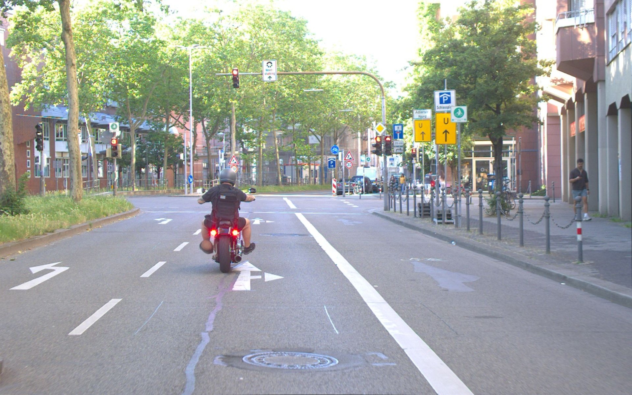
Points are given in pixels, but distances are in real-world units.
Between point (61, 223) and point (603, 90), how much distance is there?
20764 mm

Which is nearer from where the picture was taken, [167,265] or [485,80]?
[167,265]

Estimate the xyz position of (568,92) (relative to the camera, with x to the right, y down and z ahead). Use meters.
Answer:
(10.40, -4.13, 46.11)

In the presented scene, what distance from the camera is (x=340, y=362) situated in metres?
9.56

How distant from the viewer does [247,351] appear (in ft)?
32.6

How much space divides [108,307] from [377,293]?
12.3 feet

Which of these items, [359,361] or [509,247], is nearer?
[359,361]

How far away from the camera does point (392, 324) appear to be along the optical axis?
39.0 feet

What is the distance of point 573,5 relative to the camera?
38380 millimetres

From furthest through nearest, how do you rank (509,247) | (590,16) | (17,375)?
(590,16)
(509,247)
(17,375)

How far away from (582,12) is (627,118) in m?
5.57

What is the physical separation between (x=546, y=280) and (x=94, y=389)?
1062 cm

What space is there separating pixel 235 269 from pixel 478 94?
69.1 feet

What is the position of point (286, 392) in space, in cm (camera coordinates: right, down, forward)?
(-20, 143, 815)

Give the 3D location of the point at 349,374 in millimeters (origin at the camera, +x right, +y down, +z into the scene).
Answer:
(284, 1442, 9041)

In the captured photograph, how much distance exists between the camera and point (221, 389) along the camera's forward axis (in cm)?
822

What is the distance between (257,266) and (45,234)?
7.47 m

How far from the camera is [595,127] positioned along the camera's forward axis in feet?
131

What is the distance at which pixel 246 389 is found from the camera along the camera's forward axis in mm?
8173

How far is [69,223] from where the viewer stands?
30.1 metres

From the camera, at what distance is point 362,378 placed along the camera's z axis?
876 cm

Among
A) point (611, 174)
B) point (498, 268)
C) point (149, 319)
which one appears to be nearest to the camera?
point (149, 319)

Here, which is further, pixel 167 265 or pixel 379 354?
pixel 167 265
